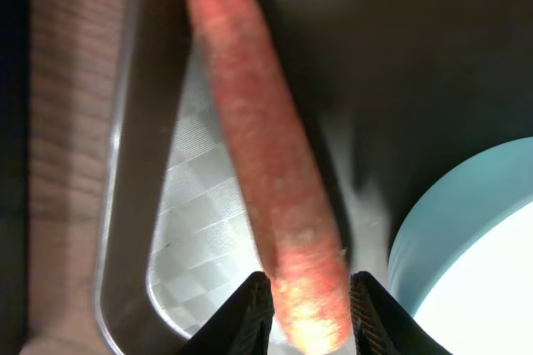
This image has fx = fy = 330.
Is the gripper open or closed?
Partly open
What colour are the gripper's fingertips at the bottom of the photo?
The gripper's fingertips are black.
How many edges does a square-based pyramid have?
A square-based pyramid has eight edges.
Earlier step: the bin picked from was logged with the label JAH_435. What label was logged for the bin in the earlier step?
The bin was logged with the label JAH_435.
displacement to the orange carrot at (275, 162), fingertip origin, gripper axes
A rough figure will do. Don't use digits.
one centimetre left; four centimetres up; one centimetre forward
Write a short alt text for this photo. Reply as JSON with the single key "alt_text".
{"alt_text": "Close-up from a gripper camera of a long orange carrot-like object near two fingertips, with a tray and a pale rounded item beside it."}
